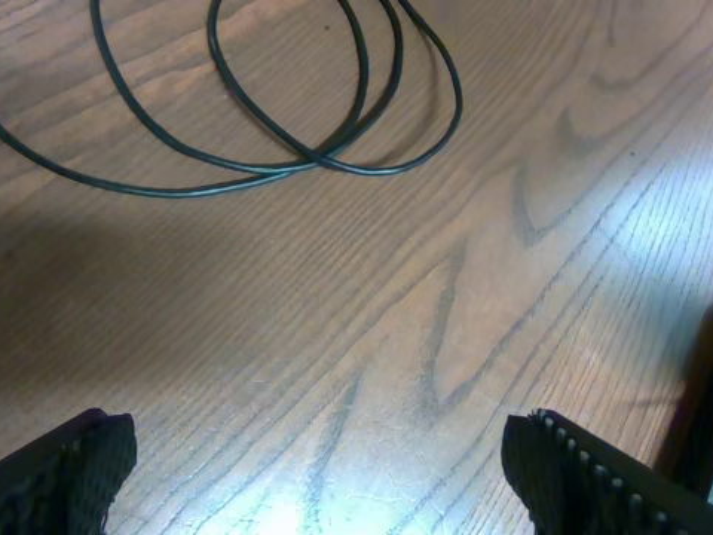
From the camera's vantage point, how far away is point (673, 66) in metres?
0.472

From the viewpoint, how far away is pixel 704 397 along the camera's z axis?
36.1 cm

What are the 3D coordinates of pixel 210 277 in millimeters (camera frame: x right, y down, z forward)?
(-75, 5, 243)

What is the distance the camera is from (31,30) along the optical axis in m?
0.240

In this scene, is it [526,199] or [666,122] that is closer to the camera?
[526,199]

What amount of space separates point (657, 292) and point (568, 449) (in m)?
0.351

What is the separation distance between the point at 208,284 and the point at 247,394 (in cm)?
5.8

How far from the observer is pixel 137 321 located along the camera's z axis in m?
0.223

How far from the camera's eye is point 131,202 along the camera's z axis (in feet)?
0.778

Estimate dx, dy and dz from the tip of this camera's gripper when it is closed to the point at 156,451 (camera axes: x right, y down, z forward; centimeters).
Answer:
(-8.3, 4.9, 11.7)

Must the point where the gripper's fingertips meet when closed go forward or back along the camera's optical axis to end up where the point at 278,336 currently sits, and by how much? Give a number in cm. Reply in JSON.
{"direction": "forward", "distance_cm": 15.4}

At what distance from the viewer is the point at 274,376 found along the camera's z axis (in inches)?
9.56

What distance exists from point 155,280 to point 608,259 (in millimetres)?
313

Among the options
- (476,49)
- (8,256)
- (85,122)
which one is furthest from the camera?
(476,49)

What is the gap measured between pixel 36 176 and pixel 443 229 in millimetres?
229

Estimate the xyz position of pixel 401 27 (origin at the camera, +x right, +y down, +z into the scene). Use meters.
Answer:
(0.032, -0.171, 0.347)

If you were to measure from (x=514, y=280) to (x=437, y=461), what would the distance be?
0.128m

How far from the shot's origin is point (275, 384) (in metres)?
0.242

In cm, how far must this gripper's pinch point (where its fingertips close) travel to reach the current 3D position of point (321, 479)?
16.1

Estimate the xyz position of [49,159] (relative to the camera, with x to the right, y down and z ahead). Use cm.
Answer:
(-15.1, -5.3, 22.6)

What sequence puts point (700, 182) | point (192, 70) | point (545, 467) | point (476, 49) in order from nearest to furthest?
point (545, 467)
point (192, 70)
point (476, 49)
point (700, 182)

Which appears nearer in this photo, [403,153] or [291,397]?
[291,397]

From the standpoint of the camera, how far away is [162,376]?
0.221 m

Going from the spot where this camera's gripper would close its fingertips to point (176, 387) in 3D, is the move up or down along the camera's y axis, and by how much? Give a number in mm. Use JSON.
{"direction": "down", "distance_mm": 23}

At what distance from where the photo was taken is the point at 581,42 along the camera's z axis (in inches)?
16.77

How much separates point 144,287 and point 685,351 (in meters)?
0.377

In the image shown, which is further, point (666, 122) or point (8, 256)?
point (666, 122)
